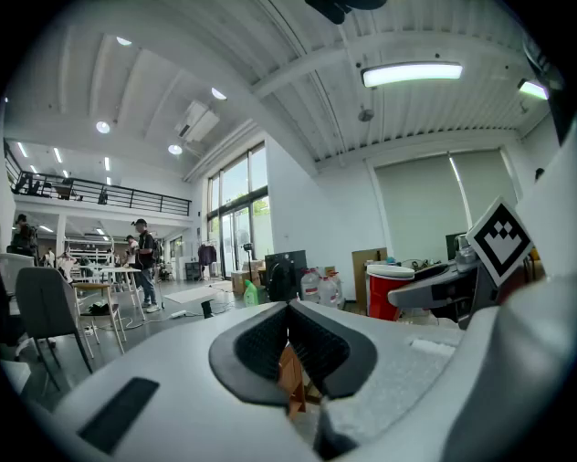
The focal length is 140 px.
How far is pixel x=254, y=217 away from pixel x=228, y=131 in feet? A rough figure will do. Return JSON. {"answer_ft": 11}
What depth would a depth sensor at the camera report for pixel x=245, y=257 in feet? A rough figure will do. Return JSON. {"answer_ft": 13}
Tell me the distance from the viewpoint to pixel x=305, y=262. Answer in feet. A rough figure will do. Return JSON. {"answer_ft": 8}
